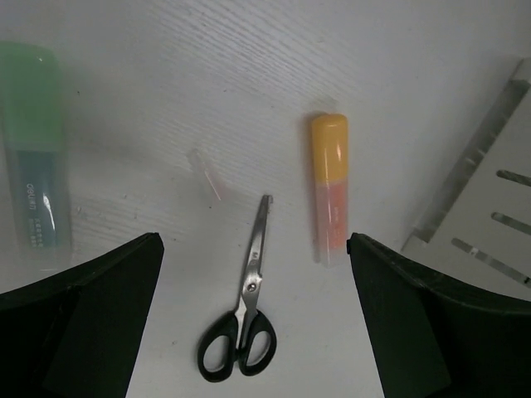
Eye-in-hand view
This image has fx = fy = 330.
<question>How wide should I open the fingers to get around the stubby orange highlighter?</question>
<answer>2.2 cm</answer>
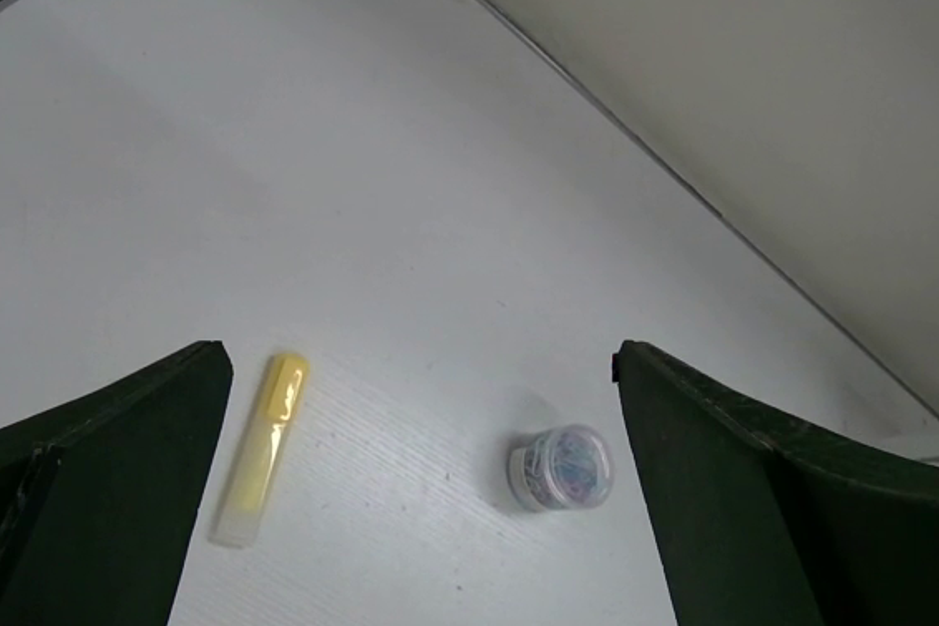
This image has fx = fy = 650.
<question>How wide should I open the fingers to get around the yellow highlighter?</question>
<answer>2.5 cm</answer>
